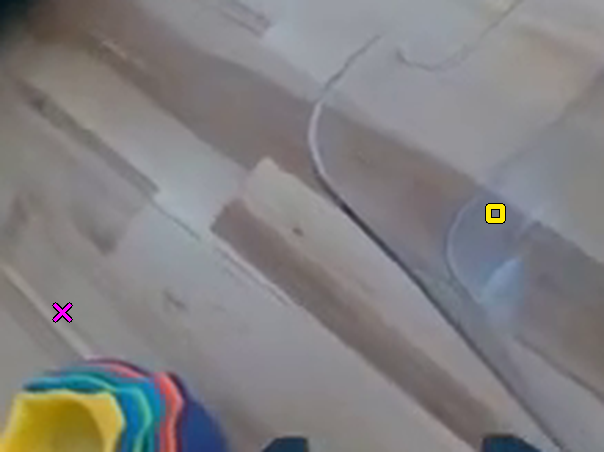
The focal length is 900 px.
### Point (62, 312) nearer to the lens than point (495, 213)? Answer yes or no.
No.

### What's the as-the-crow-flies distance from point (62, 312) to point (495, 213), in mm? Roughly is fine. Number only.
222

